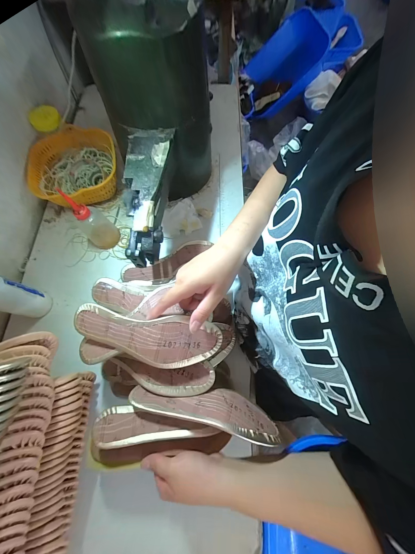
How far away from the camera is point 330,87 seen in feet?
4.509

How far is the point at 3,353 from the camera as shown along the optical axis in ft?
0.933

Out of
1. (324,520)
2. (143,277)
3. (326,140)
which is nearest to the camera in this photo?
(326,140)

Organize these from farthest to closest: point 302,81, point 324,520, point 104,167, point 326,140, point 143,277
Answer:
point 302,81 → point 104,167 → point 143,277 → point 324,520 → point 326,140

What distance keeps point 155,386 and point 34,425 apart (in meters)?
0.148

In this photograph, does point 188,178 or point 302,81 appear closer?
point 188,178

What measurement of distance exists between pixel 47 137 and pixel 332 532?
0.884 m

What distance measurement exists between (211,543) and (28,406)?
363 millimetres

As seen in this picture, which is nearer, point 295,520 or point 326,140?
point 326,140

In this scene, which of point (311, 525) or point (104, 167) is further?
point (104, 167)

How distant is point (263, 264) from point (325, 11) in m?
2.140

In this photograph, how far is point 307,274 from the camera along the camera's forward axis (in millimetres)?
218

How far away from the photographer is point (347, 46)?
1.539 m

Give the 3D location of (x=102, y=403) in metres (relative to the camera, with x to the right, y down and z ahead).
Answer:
(-0.221, 0.267, 0.461)

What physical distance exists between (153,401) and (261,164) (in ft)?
5.122

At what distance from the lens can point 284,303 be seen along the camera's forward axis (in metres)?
0.235

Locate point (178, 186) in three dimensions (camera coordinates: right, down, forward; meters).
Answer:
(-0.081, -0.248, 0.598)

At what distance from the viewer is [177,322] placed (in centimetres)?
31.3

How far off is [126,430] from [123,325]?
0.491 feet

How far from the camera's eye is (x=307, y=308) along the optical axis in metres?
0.204

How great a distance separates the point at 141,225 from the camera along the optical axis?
1.124ft

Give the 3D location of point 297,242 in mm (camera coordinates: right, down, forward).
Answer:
(93, -35, 224)

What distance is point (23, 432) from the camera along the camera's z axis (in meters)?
0.257
